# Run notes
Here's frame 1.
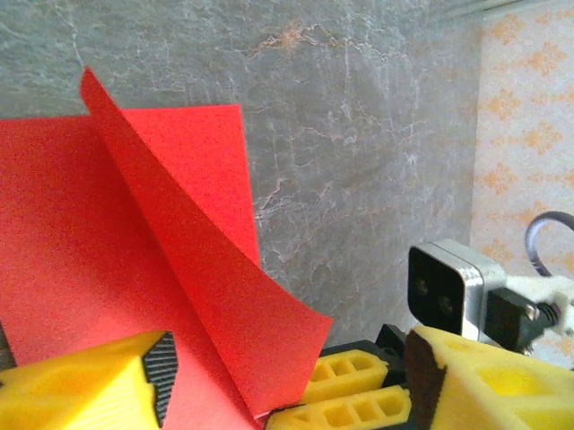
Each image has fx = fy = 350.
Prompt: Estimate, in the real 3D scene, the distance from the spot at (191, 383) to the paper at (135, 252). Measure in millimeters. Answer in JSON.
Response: {"result_mm": 56}

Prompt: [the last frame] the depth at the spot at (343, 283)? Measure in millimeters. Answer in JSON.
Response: {"result_mm": 236}

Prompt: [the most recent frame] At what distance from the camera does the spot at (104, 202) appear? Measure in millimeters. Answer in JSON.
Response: {"result_mm": 106}

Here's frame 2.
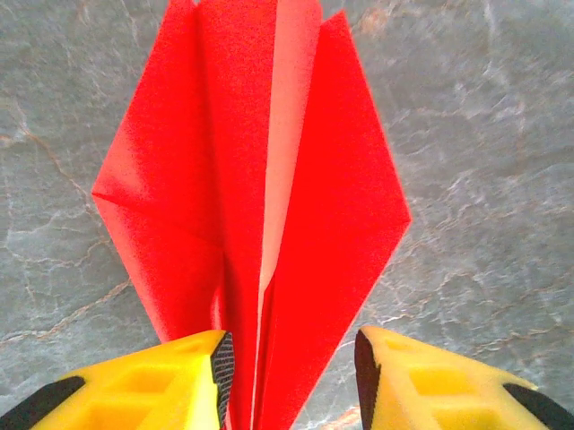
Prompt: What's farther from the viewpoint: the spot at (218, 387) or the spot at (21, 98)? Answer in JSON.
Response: {"result": "spot at (21, 98)"}

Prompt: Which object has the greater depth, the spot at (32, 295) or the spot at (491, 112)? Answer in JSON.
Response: {"result": "spot at (491, 112)"}

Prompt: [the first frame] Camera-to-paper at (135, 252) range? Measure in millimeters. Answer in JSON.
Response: {"result_mm": 114}

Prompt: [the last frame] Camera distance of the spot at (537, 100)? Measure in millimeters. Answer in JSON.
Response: {"result_mm": 176}

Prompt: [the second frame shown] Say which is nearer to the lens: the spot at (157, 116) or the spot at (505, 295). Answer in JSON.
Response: {"result": "spot at (157, 116)"}

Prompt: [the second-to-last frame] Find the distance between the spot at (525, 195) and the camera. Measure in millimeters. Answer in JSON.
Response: {"result_mm": 628}

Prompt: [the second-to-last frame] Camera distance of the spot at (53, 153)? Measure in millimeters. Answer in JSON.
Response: {"result_mm": 95}

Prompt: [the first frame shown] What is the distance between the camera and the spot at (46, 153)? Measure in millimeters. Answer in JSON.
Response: {"result_mm": 93}

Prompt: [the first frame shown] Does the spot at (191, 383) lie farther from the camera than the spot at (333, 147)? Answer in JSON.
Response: {"result": false}

